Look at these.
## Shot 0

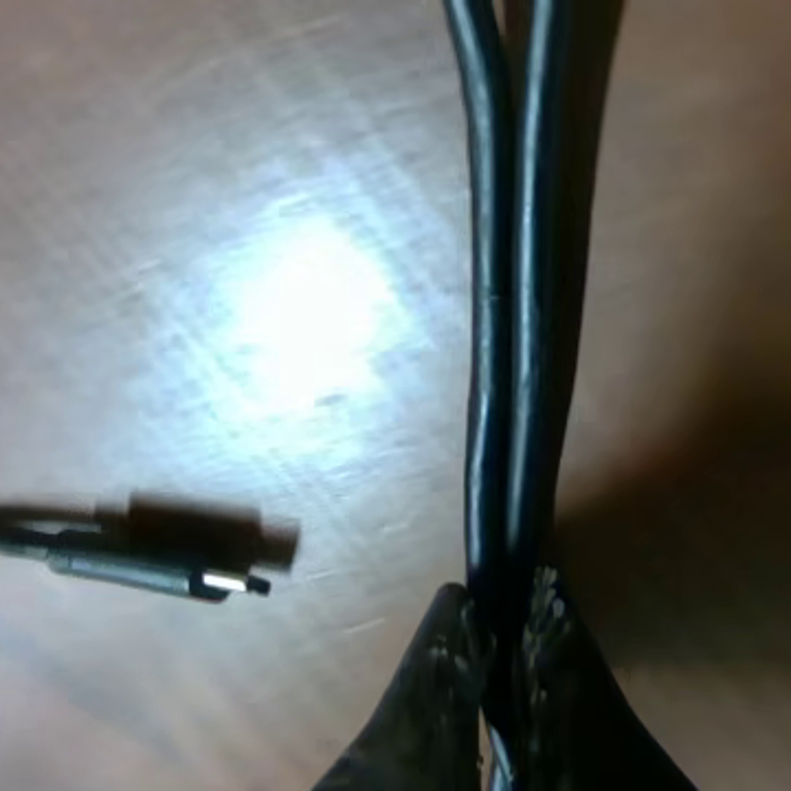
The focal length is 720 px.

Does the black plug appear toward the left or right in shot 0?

left

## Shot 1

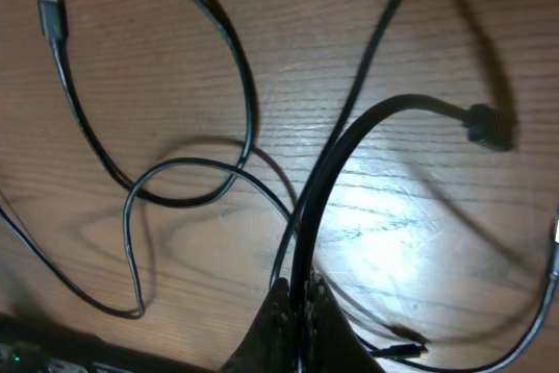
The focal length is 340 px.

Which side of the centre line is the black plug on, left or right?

right

